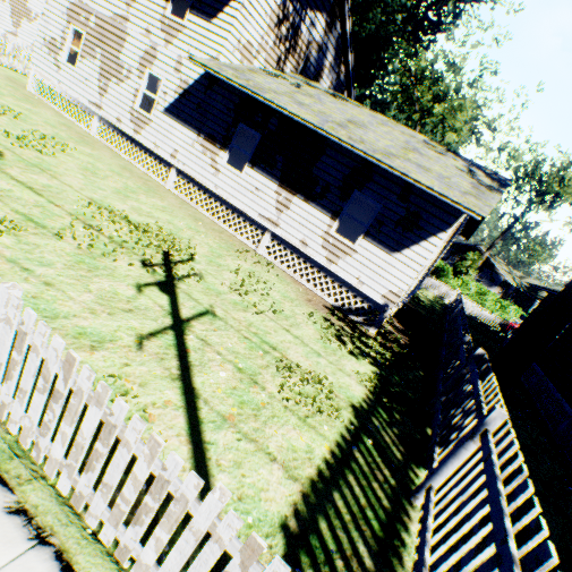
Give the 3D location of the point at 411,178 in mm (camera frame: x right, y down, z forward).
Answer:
(3354, -2828, 10028)

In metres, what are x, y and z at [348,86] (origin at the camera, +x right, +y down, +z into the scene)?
(3.57, -11.37, 21.99)

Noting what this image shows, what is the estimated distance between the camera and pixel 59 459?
2.93 meters

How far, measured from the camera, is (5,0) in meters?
26.2

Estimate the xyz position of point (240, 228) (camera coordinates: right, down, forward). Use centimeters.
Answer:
(-197, -243, 1588)

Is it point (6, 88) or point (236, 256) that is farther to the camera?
point (6, 88)

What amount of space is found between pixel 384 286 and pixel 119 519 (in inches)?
404

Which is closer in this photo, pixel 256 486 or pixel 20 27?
pixel 256 486

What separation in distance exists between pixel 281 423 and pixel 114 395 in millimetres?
2458

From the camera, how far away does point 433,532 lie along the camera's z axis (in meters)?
4.25

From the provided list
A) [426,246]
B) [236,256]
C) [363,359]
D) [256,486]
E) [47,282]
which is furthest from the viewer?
[236,256]

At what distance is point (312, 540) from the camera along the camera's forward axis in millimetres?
3860

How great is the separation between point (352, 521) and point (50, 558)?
3381mm

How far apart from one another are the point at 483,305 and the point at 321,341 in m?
42.1

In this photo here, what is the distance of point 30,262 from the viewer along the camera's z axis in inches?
230

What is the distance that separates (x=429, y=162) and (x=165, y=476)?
1245cm

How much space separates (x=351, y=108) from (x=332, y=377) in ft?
39.8

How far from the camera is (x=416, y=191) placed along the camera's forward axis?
1123 centimetres

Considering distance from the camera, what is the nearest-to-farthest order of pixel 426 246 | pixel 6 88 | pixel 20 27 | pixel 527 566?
pixel 527 566 → pixel 426 246 → pixel 6 88 → pixel 20 27

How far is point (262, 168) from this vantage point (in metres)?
13.3

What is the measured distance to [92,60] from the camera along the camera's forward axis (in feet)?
53.5

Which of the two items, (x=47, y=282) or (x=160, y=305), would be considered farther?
(x=160, y=305)

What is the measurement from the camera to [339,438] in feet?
19.2
